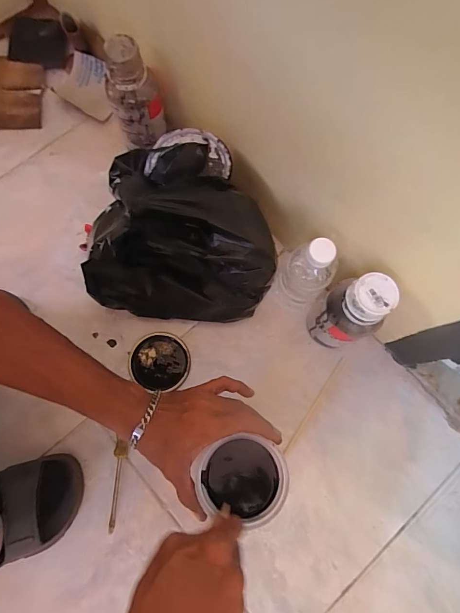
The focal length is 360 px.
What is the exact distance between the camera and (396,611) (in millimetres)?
471

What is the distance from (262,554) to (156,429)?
10.17 inches

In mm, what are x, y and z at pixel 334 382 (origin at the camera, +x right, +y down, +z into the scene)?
(154, 113, 538)

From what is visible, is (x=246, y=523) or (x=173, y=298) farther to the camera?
(x=173, y=298)

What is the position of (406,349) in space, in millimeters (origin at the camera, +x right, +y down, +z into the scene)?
(248, 61, 513)

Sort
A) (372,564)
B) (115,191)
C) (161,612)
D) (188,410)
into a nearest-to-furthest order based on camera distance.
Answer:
(161,612) → (188,410) → (115,191) → (372,564)

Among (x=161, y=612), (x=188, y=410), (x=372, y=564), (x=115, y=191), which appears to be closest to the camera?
(x=161, y=612)

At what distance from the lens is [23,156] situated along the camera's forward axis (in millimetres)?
627

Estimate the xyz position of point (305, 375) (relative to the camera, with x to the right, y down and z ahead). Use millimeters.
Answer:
(112, 103, 540)

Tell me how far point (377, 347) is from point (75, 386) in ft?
1.39

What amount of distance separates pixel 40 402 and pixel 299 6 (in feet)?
1.82

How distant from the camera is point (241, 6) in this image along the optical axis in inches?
13.73

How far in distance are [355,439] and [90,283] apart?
1.397 ft

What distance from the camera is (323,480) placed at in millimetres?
510

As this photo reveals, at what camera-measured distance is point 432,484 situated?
1.661ft

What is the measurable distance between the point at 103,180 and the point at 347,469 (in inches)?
23.16

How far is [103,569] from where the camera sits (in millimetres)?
475

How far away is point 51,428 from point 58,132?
0.49 metres

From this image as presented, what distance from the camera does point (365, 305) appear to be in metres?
0.39

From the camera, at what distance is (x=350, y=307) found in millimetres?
409

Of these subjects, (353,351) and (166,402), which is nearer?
(166,402)

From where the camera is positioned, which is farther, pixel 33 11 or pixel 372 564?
pixel 33 11

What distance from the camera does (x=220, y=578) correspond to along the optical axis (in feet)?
0.94
